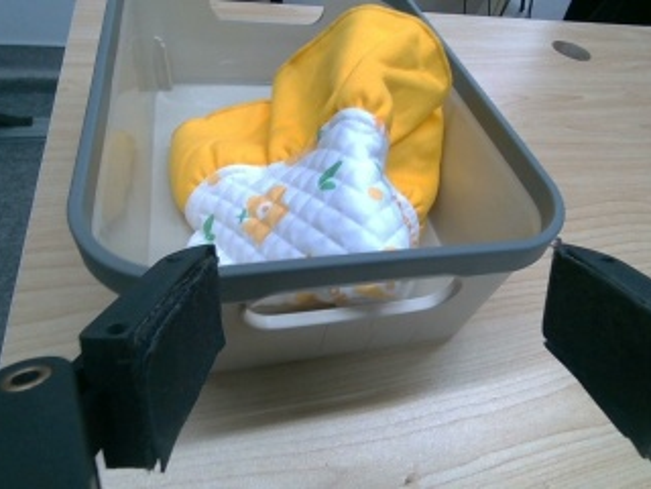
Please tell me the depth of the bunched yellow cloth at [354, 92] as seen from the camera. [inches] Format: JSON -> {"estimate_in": 8.0}
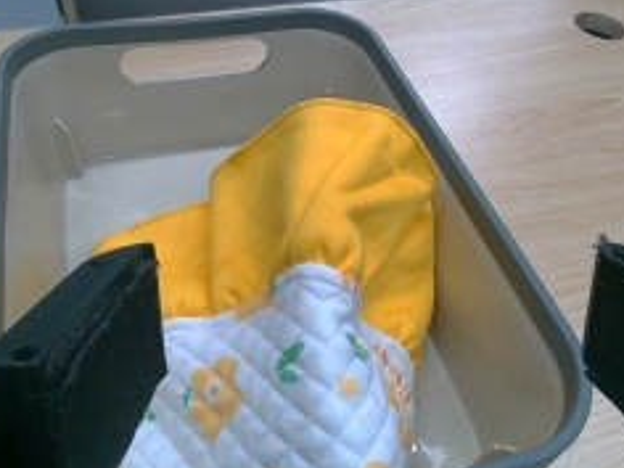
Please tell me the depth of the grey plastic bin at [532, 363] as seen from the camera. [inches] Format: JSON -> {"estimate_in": 8.5}
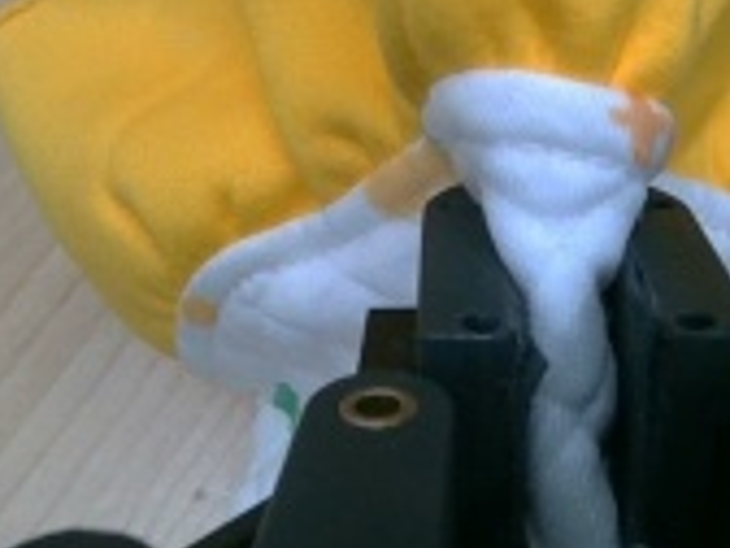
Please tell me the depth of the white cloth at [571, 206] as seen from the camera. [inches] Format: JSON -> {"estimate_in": 3.4}
